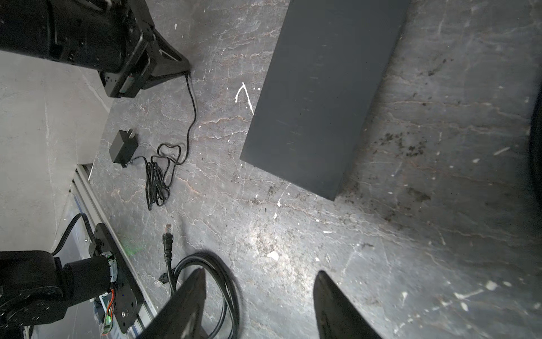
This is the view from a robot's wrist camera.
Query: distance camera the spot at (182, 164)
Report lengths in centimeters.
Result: About 29.0 centimeters
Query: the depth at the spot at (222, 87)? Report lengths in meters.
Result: About 0.260 meters
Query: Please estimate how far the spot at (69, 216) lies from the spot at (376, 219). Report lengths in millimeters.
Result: About 691 millimeters
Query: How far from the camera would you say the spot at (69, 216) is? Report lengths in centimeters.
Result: About 49.7 centimeters
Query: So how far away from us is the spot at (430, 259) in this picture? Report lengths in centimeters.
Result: About 13.8 centimeters
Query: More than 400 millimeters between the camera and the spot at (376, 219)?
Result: No
